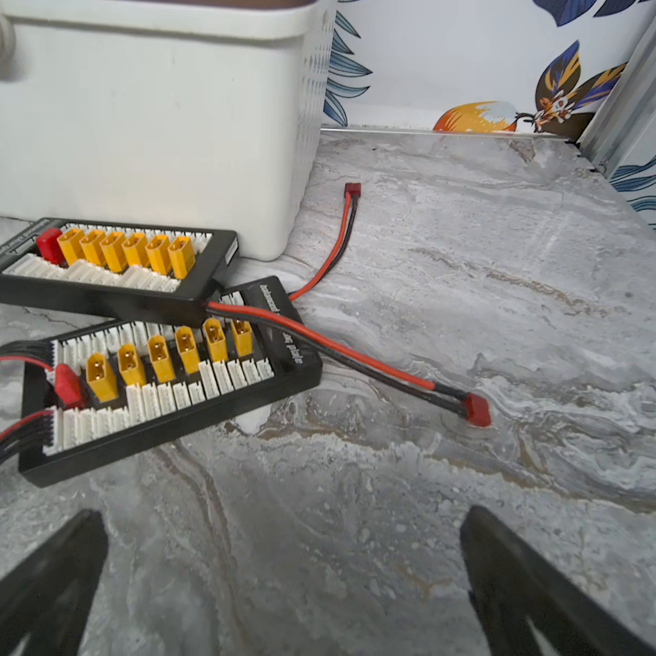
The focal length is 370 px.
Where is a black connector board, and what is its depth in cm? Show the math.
Pixel: (255, 379)
Edge pixels: (136, 321), (178, 437)
Size in pixels = √((178 - 136)² + (437 - 321)²) = 123 px
True size ≈ 6.4 cm
Distance = focal length · true size / size in pixels = 370 · 6.4 / 123 = 19.3 cm
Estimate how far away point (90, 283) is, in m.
0.192
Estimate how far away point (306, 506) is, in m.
0.158
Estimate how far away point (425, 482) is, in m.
0.165
